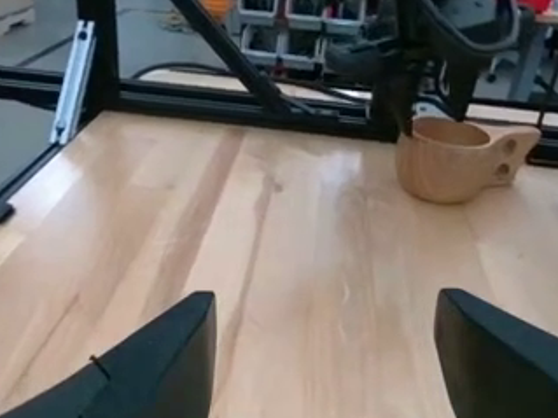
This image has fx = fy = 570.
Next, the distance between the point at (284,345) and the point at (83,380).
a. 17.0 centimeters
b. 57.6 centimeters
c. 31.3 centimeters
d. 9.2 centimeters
c
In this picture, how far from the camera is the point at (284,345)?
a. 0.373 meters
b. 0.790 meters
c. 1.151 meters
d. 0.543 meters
a
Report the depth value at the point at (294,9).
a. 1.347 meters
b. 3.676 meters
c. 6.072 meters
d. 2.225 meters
d
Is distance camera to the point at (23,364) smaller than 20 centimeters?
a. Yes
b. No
b
